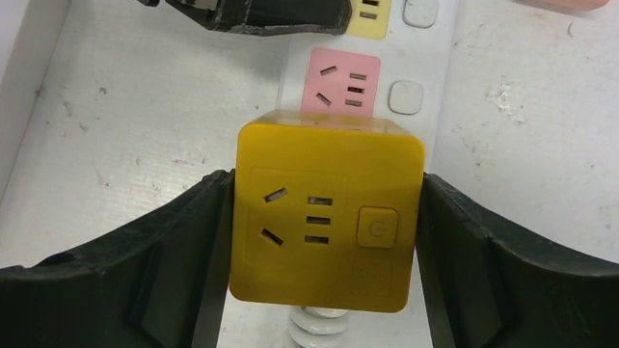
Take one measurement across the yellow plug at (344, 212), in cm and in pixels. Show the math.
Real span ≈ 5.6 cm
Edge pixels: (235, 203), (416, 218)
Apparent span = √((416 − 235)² + (218 − 203)²) = 182 px
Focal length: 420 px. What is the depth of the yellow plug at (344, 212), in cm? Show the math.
Depth = focal length × real span ÷ apparent span = 420 × 5.6 ÷ 182 = 12.9 cm
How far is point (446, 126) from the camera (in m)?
0.233
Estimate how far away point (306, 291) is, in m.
0.131
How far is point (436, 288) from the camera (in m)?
0.113
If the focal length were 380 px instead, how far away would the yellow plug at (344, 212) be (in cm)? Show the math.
Depth = focal length × real span ÷ apparent span = 380 × 5.6 ÷ 182 = 11.7 cm
